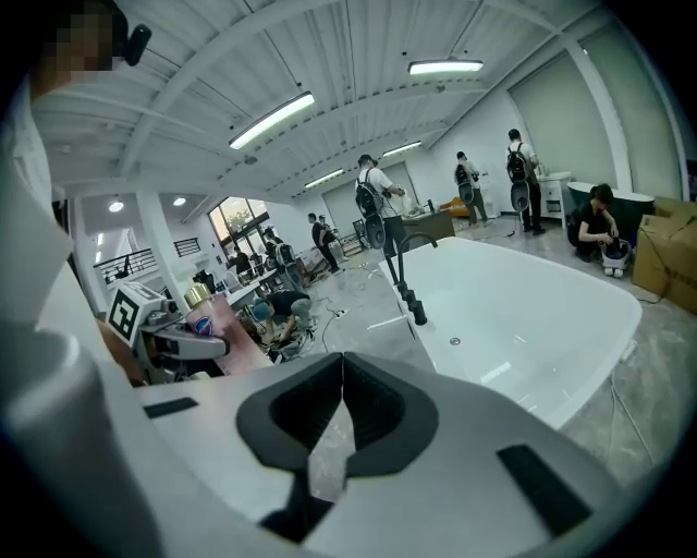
measured depth of the point at x=335, y=215: 15 ft
depth to the point at x=211, y=227: 13 ft
real distance the point at x=427, y=150 to the point at x=296, y=240: 17 ft
the point at x=198, y=296 vs the point at x=296, y=240 farther: the point at x=296, y=240
farthest of the point at x=231, y=186 and the point at x=427, y=150: the point at x=427, y=150
